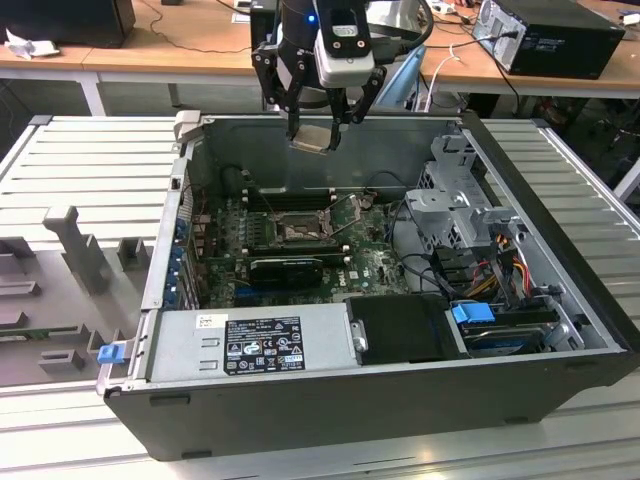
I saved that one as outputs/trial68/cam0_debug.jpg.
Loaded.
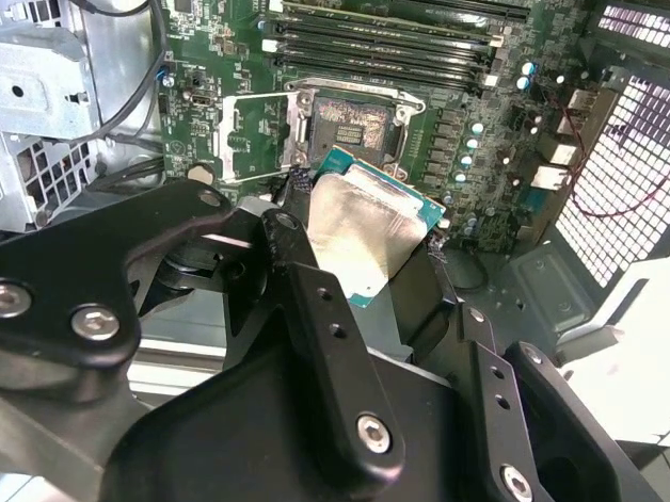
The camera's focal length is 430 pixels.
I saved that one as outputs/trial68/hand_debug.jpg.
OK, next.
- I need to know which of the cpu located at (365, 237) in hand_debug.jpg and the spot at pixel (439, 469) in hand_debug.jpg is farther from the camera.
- the cpu located at (365, 237) in hand_debug.jpg
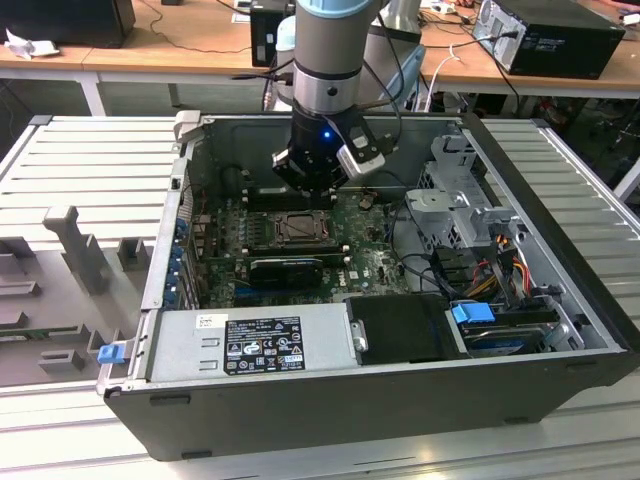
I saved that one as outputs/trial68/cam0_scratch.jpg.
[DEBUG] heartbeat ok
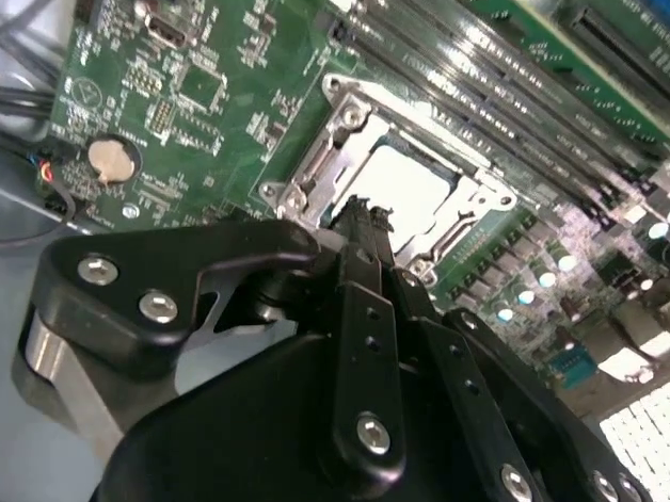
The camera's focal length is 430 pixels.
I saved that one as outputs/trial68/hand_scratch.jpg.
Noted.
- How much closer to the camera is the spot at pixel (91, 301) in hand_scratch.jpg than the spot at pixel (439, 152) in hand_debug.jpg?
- 0.258 m
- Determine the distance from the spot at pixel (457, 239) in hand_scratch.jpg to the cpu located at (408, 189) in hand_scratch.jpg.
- 0.037 m
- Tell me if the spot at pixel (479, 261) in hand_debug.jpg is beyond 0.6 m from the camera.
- no
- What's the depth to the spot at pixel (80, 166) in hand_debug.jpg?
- 0.328 m
